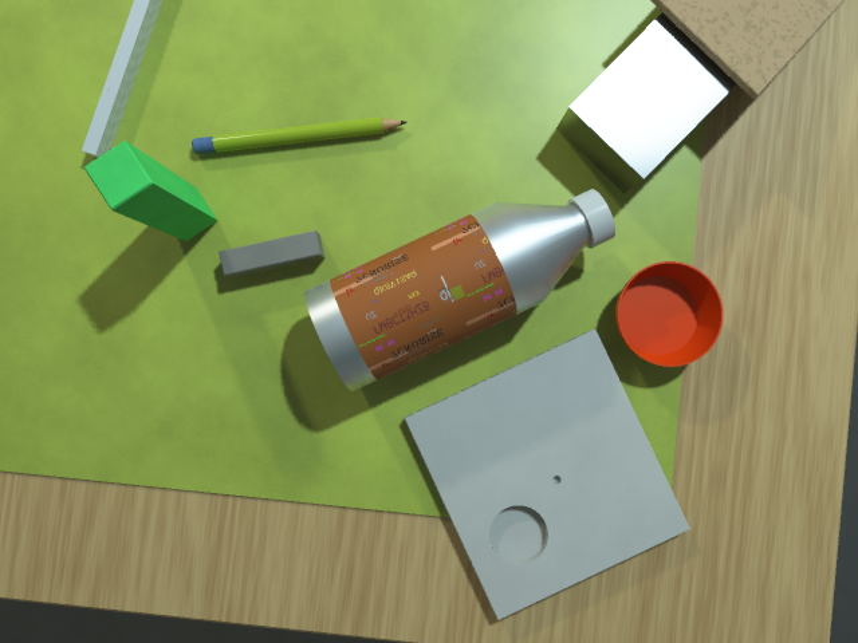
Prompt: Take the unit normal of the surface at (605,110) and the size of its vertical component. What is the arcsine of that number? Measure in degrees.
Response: 90

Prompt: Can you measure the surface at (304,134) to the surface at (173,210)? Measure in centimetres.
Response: 9

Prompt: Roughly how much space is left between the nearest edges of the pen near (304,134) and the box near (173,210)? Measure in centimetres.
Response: 2

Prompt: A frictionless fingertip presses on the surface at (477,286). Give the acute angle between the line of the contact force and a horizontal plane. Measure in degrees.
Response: 74

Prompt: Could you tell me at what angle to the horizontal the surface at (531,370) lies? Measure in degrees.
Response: 1

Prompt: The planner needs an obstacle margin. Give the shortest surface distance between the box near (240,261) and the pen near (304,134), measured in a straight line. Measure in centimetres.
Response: 6

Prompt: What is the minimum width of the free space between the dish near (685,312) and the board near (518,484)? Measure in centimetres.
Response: 1

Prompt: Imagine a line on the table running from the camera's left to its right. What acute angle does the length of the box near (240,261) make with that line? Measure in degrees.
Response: 12

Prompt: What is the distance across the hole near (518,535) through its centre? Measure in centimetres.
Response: 3

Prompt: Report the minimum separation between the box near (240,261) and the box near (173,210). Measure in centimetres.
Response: 2

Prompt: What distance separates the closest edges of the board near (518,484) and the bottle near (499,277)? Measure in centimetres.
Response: 3

